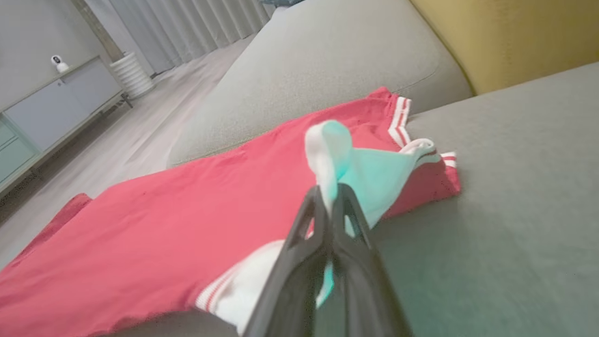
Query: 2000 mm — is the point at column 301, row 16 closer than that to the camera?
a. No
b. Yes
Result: b.
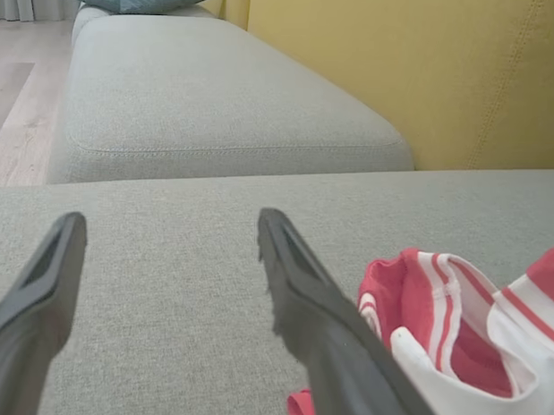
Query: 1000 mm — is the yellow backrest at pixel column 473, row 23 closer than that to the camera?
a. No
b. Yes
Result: b.
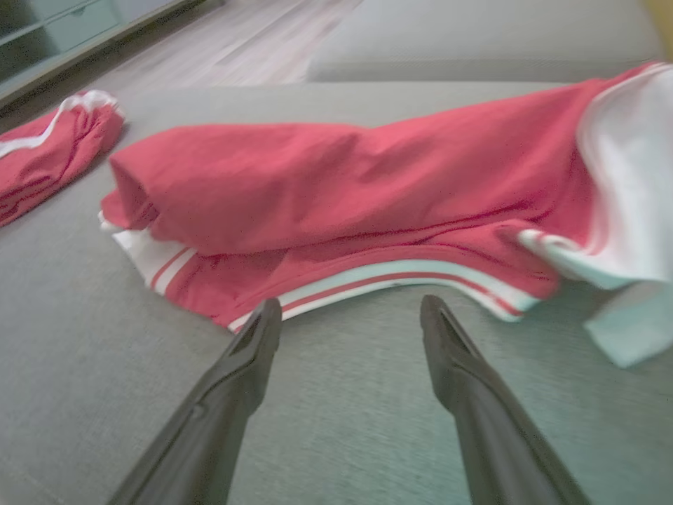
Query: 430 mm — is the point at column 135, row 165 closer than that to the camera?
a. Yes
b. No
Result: a.
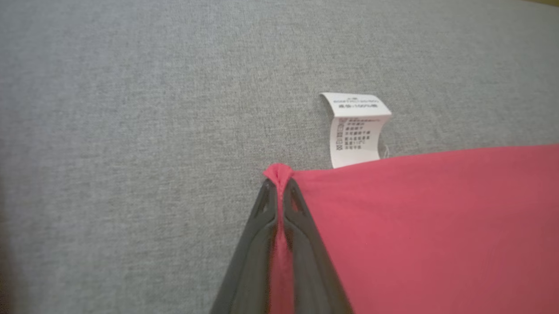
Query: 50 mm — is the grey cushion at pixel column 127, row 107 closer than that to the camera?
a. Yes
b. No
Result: b.
